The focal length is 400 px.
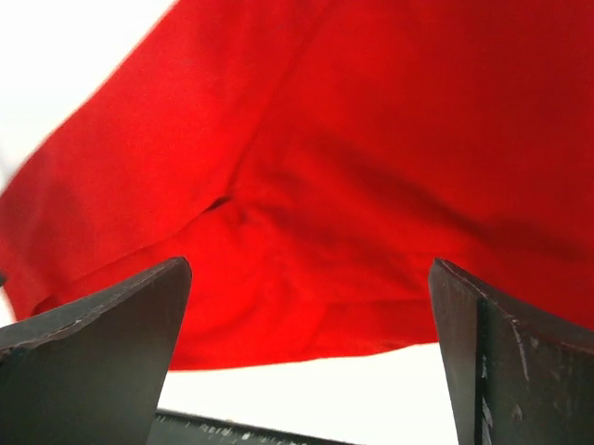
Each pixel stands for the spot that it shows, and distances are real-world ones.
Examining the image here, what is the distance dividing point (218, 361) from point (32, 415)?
0.752 feet

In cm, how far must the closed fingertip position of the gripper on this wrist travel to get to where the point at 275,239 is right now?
7.7

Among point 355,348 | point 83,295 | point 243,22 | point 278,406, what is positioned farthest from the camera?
point 83,295

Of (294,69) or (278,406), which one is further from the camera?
(278,406)

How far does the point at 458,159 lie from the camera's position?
16.2 cm

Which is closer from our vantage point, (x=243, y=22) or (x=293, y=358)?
(x=243, y=22)

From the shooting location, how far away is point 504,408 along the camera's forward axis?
81mm

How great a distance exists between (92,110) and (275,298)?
0.175 metres

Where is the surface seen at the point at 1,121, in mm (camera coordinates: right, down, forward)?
(-243, -83, 339)

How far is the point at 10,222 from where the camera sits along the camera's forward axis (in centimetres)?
38.7

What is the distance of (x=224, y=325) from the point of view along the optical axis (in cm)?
27.6

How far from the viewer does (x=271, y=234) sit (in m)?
0.224

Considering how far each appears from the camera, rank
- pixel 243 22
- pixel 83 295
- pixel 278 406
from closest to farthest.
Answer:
pixel 243 22 → pixel 278 406 → pixel 83 295

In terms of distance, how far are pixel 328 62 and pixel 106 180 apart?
19.0 cm

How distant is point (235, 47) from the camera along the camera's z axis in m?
0.197

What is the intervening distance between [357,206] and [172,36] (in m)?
0.135

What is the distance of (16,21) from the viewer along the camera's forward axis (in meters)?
0.282

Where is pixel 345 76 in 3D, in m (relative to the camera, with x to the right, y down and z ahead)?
(0.022, -0.065, 0.176)

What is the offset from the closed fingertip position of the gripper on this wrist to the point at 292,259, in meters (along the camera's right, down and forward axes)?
(-0.005, 0.003, 0.073)

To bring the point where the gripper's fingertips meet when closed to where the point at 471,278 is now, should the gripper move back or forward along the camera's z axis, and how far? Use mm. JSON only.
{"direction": "back", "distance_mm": 34}

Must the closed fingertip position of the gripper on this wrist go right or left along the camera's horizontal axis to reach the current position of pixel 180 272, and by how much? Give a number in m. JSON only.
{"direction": "left", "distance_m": 0.044}

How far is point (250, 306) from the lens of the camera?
0.256 metres

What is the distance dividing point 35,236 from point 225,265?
0.226 m

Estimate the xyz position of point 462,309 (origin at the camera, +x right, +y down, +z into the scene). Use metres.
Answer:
(0.045, 0.024, 0.106)

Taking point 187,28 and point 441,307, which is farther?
point 187,28

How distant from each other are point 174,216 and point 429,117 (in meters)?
0.173

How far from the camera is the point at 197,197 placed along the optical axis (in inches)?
9.64
